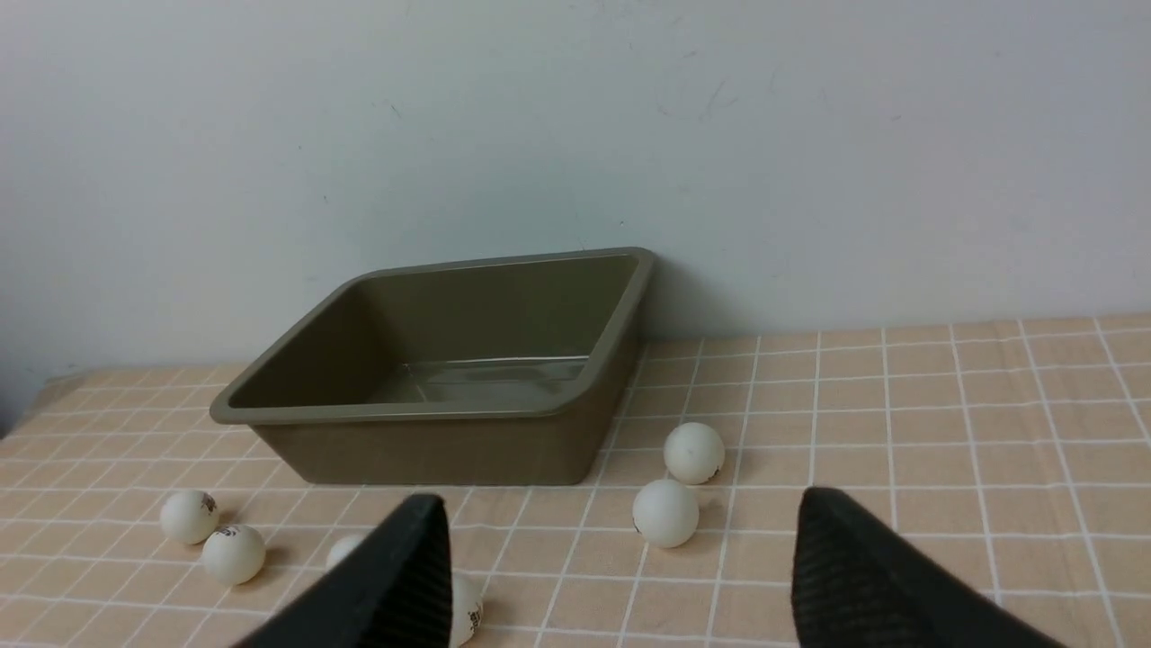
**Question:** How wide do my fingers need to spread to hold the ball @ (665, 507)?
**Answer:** 3.9 centimetres

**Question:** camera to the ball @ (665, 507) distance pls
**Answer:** 47.4 centimetres

